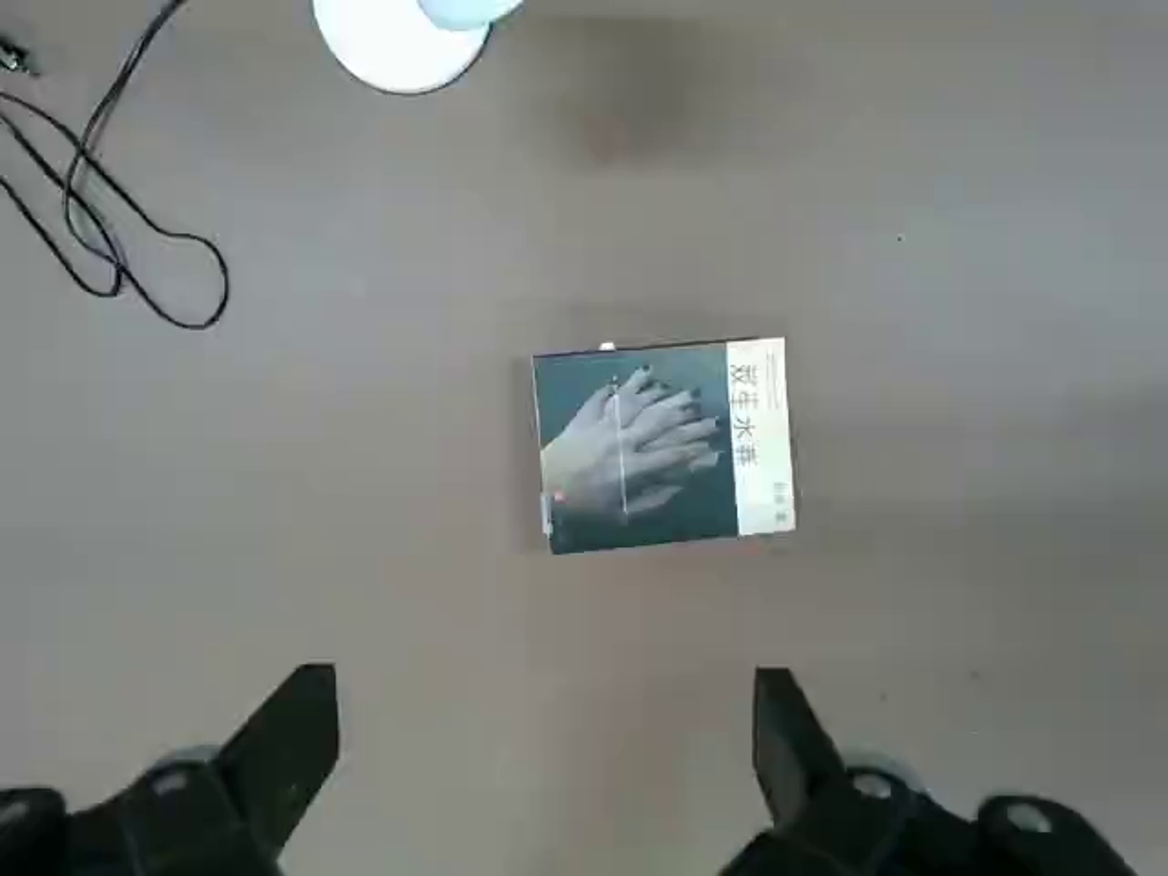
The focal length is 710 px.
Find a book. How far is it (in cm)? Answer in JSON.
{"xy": [663, 438], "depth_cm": 58.7}
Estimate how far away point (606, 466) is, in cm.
58.4
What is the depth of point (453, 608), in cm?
62.9
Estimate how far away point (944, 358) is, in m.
0.60
